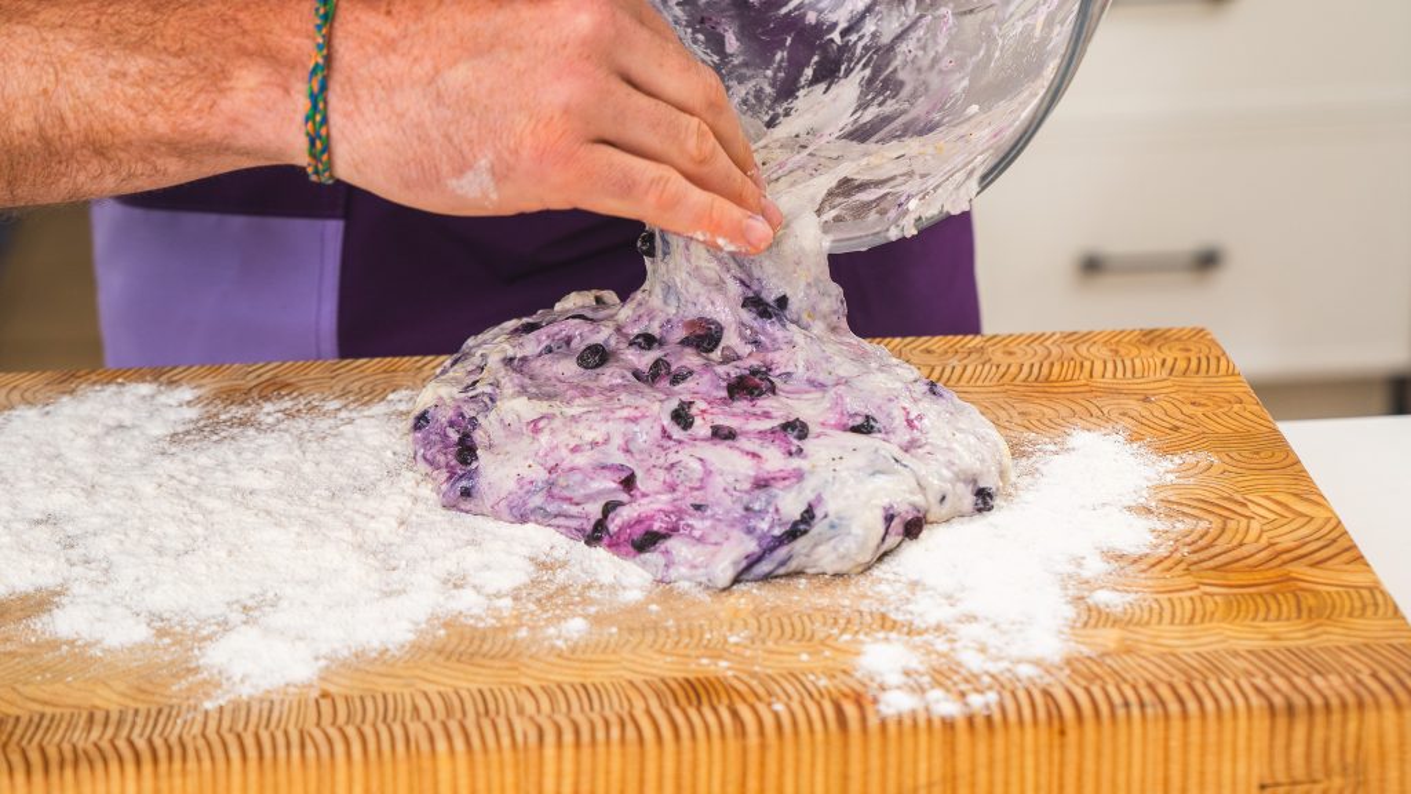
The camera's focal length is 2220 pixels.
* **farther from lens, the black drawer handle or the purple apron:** The black drawer handle
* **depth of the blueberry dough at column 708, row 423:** 105.7 centimetres
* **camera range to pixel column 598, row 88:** 98.0 centimetres
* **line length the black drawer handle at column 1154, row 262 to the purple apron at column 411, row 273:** 79.9 centimetres
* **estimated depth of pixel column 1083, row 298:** 190.3 centimetres
